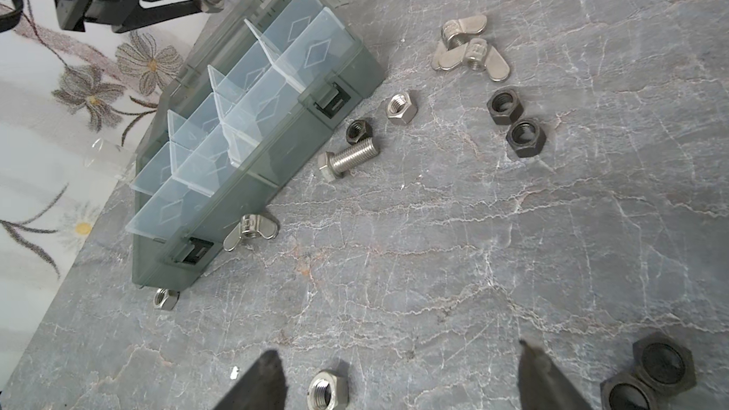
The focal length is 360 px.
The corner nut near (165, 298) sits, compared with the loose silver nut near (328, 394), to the left in the photo.
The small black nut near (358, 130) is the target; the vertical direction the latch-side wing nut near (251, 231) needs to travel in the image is up.
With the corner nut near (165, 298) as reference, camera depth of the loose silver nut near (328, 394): closer.
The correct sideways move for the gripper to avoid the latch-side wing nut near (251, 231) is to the right.
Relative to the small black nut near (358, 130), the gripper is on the right.
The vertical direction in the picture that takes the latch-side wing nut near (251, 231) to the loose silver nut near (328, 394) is down.
